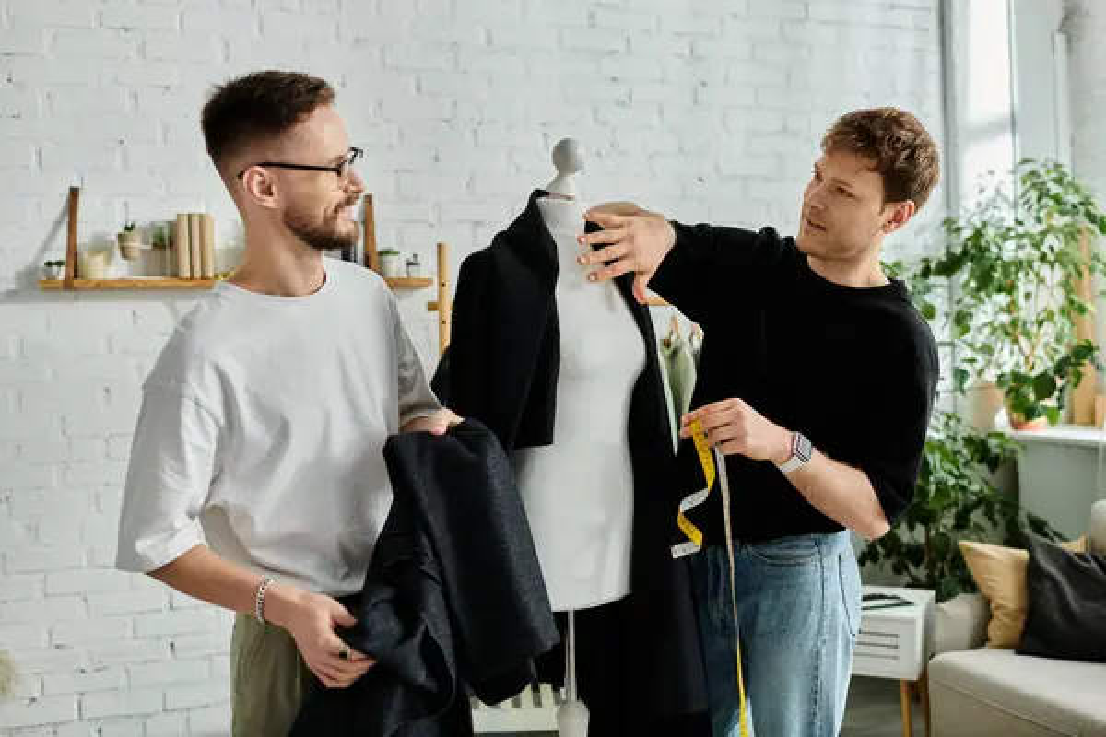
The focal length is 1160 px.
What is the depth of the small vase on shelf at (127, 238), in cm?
376.4
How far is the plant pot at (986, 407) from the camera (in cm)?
491.8
